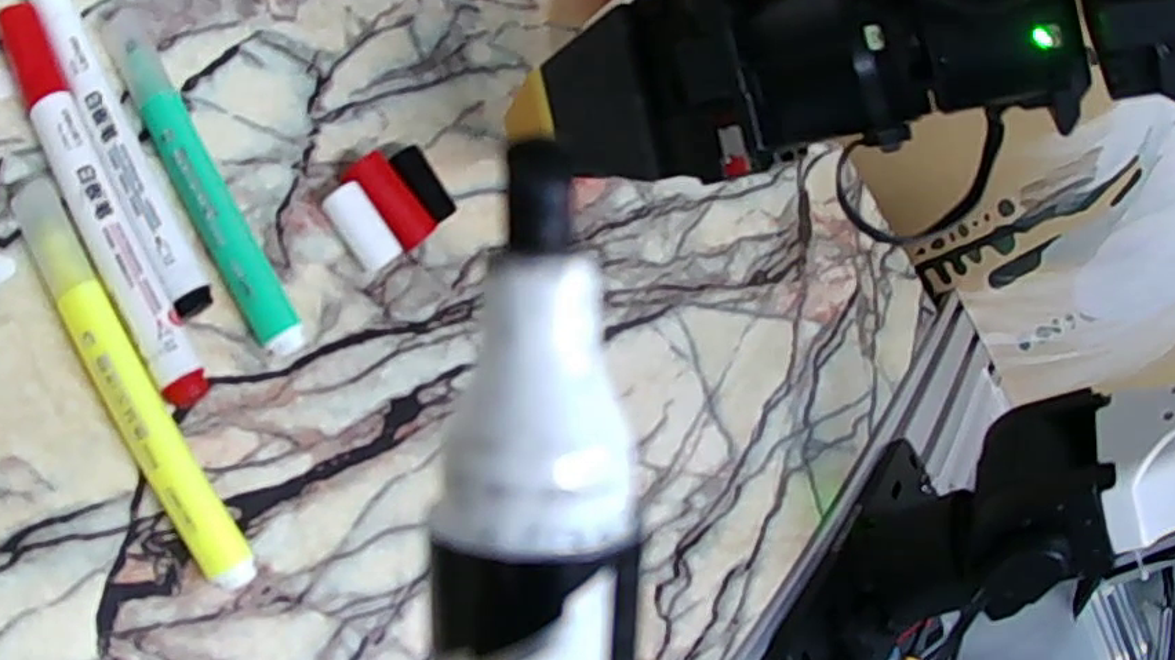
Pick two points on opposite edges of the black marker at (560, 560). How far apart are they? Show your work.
Real size ≈ 1.3 cm
Opposite edges: (432, 560), (639, 560)
Size in the image = 639 − 432 = 207 px
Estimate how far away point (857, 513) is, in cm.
45.4
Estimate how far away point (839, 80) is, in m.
0.272
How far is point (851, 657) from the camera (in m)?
0.391
